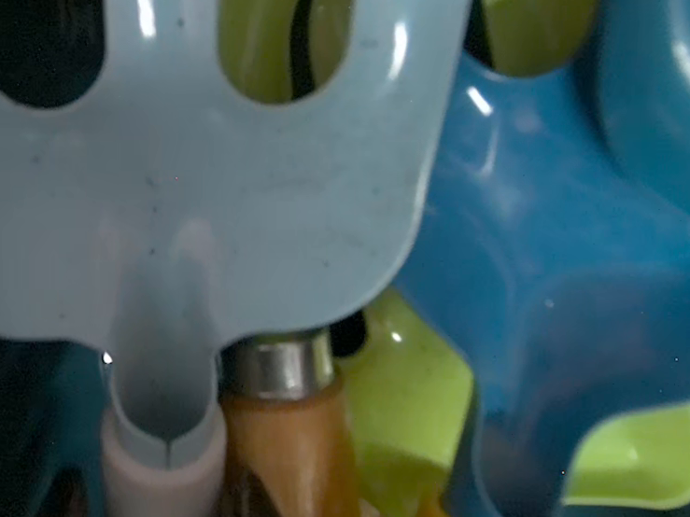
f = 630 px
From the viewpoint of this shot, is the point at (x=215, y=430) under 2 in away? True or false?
False.
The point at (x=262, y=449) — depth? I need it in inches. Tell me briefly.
Roughly 3.6 in from the viewpoint.
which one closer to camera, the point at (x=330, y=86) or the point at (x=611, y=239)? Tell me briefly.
Looks like the point at (x=330, y=86).
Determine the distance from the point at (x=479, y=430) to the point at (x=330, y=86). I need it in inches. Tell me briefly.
roughly 2.2 in
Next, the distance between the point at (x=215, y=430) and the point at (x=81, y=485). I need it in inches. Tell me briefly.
It comes to 0.9 in.
